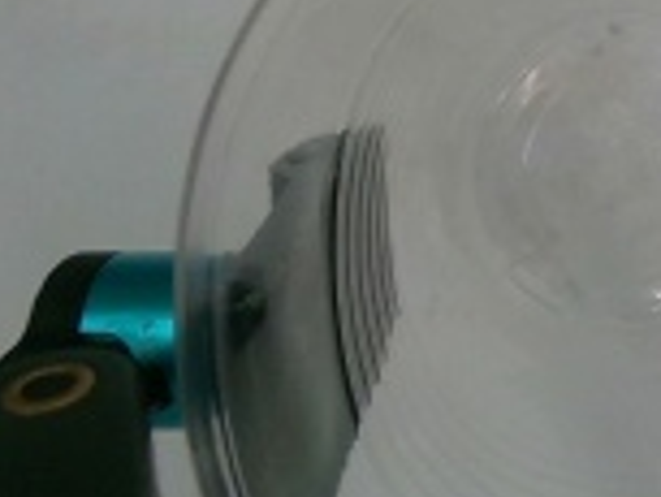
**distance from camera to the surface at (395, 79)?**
148 mm

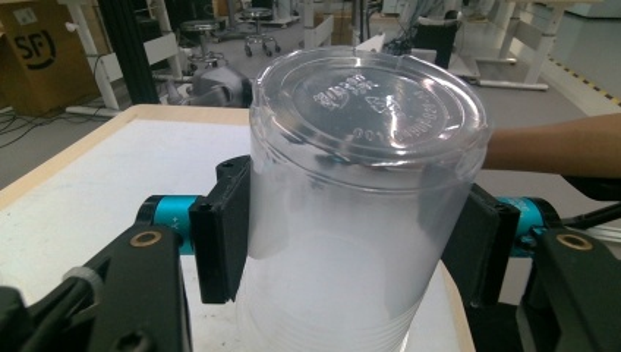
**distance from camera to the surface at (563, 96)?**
2370 mm

